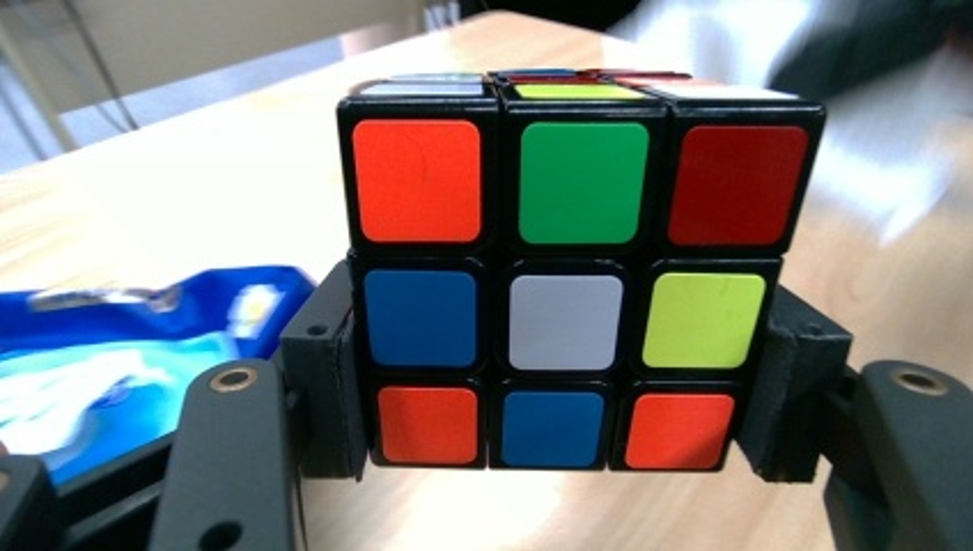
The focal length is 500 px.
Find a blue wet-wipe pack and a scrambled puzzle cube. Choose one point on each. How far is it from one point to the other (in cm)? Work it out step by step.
Blue wet-wipe pack: pixel (125, 354), depth ~ 19.7 cm
Scrambled puzzle cube: pixel (563, 285), depth ~ 7.1 cm
Gap in the image plane ~ 15.8 cm
Depth gap = 19.7 - 7.1 = 12.6 cm
Distance = sqrt(gap in the image plane**2 + depth gap**2) = sqrt(15.8**2 + 12.6**2) = 20.2 cm
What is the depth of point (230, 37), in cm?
140.6
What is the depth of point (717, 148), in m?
0.062
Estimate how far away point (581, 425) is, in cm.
8.0
